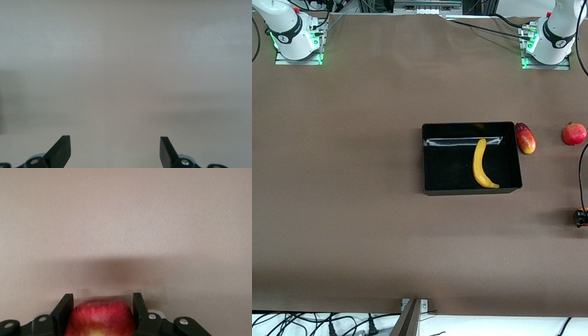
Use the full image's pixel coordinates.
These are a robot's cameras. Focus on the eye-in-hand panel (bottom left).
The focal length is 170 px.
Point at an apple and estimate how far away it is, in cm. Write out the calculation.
Pixel: (99, 321)
Edges: (69, 319), (134, 319)
Size in pixels = 134 - 69 = 65 px
True size ~ 5.3 cm
Distance = focal length * true size / size in pixels = 170 * 5.3 / 65 = 13.9 cm
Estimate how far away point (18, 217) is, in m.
0.196
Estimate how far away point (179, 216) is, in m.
0.183
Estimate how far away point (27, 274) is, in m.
0.190
